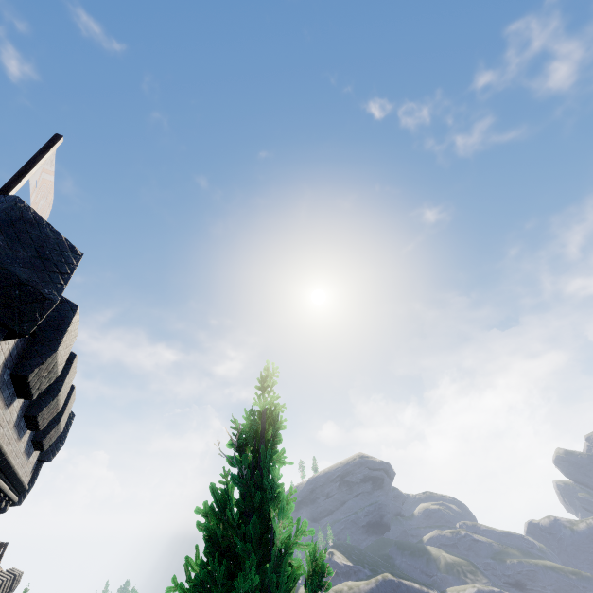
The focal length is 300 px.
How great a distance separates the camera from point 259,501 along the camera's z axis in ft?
9.56

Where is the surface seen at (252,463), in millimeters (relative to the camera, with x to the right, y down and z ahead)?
(-464, 1731, 3116)

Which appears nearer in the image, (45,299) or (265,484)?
(265,484)

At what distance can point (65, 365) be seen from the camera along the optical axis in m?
8.37

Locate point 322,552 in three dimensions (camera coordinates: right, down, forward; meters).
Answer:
(0.23, 2.39, 2.81)

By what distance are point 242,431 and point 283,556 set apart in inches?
44.7

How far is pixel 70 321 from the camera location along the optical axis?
22.0 feet

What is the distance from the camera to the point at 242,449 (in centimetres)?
331

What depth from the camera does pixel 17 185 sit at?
6.71 m

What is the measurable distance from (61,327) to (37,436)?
204 inches

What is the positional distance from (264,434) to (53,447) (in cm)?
1254

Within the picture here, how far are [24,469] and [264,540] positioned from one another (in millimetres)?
10843

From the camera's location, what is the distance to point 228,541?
2.75 metres

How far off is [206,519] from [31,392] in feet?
19.5

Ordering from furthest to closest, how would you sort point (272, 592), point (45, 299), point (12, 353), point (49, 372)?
1. point (49, 372)
2. point (12, 353)
3. point (45, 299)
4. point (272, 592)

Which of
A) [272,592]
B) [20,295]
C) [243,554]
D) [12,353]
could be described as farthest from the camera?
[12,353]

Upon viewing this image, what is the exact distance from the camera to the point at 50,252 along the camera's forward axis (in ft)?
16.8

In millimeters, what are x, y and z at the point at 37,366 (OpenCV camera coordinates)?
(-5103, 1380, 5942)

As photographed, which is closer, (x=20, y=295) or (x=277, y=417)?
(x=277, y=417)

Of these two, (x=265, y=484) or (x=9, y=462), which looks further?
(x=9, y=462)

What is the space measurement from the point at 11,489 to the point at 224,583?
11.1 meters

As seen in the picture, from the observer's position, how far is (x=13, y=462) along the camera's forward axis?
25.0ft

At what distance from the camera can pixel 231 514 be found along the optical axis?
2.75 meters
